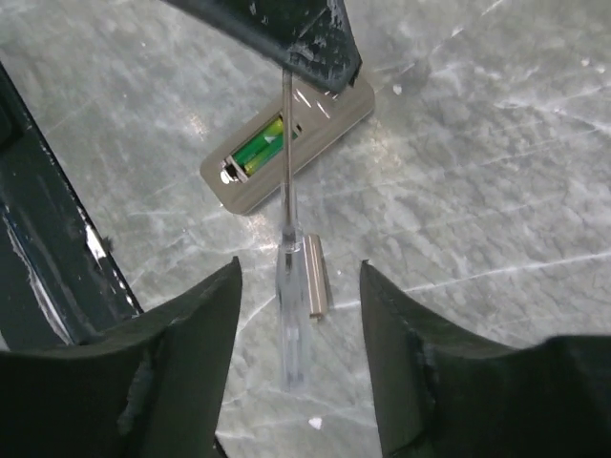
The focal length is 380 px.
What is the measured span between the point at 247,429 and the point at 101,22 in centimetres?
34.9

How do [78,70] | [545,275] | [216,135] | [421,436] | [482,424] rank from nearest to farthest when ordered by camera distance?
1. [482,424]
2. [421,436]
3. [545,275]
4. [216,135]
5. [78,70]

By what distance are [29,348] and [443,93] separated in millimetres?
381

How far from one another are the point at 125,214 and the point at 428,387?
0.29 m

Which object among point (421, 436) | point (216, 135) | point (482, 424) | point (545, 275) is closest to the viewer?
point (482, 424)

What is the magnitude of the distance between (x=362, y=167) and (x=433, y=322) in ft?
0.63

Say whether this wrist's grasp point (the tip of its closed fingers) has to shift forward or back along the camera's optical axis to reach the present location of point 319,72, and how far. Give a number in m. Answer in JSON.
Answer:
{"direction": "back", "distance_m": 0.047}

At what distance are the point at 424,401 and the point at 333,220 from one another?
0.21 m

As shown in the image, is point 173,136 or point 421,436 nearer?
point 421,436

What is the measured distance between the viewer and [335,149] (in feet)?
0.89

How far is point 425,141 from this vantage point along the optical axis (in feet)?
0.86

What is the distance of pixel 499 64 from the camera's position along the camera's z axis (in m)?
0.25

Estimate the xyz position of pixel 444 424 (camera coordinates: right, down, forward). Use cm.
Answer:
(2.2, 3.2, 6.1)

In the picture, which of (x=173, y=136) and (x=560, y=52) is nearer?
(x=560, y=52)

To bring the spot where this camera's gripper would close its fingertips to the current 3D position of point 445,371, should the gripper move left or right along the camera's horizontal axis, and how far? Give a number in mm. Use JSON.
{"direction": "right", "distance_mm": 24}

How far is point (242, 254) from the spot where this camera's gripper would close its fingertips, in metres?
0.14

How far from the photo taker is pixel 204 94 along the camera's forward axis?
293 millimetres

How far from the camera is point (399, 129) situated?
0.868 ft

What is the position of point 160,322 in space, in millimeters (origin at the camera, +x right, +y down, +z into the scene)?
(-35, 22, 88)

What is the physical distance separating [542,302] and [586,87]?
0.14m

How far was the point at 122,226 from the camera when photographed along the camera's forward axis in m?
0.30

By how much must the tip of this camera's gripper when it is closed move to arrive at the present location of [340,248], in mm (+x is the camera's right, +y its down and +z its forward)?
(25, -3, 119)

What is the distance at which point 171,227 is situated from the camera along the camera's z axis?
293 millimetres

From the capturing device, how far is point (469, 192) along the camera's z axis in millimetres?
254

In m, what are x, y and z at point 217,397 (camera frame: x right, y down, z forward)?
(-0.029, 0.052, 0.115)

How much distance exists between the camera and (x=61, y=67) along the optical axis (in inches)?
12.54

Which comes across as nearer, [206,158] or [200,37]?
[206,158]
